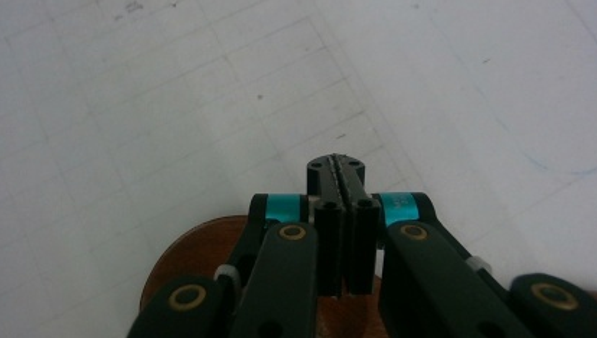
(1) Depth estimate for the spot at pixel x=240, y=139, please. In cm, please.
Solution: 15.1 centimetres.
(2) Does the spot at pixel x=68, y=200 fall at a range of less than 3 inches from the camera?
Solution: Nope.
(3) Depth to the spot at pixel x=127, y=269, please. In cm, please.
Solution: 13.9 centimetres.
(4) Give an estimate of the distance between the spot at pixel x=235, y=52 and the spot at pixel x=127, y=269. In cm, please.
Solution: 11.5 centimetres.
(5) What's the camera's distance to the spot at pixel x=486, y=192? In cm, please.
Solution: 14.9 centimetres.
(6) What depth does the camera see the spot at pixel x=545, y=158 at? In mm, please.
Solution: 152 millimetres.
